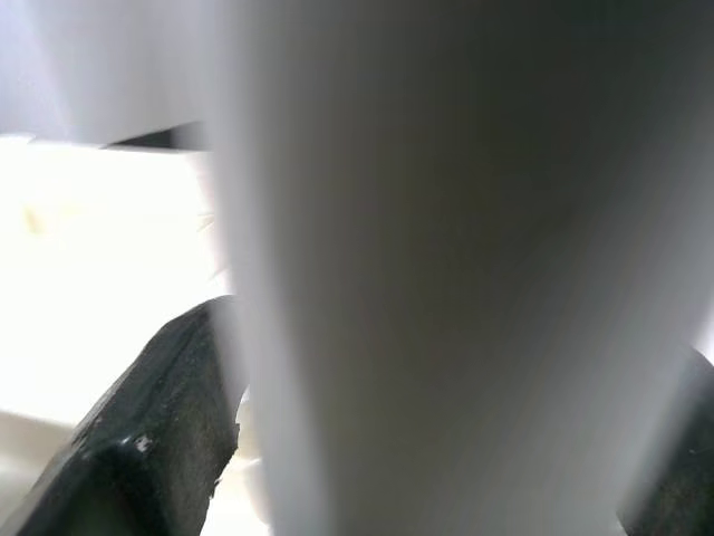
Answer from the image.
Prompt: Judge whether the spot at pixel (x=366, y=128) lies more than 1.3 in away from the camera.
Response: Yes.

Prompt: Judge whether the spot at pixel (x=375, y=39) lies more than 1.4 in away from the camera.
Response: Yes.

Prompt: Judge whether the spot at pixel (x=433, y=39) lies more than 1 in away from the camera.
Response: Yes.

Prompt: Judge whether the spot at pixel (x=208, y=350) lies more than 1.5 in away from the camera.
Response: Yes.

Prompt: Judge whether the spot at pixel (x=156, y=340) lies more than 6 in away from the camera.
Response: No.

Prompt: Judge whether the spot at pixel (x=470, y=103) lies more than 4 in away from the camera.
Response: No.

